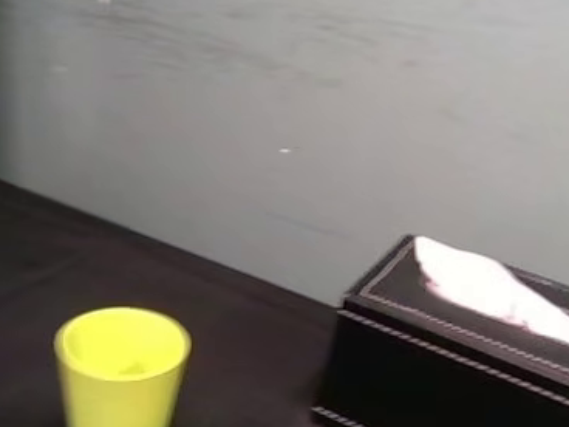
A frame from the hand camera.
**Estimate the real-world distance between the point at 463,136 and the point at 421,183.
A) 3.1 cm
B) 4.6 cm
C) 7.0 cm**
C) 7.0 cm

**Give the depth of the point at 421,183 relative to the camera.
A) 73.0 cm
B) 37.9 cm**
A) 73.0 cm

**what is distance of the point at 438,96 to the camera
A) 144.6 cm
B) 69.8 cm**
B) 69.8 cm

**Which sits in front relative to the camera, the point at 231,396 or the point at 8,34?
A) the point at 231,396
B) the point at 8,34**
A) the point at 231,396

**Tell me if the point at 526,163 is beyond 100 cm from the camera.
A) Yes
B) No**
B) No

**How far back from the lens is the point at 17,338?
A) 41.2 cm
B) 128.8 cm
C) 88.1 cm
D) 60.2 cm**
A) 41.2 cm

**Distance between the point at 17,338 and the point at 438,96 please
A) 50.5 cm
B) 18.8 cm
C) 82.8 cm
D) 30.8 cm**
A) 50.5 cm

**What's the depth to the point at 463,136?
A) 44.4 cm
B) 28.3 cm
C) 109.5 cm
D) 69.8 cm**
D) 69.8 cm

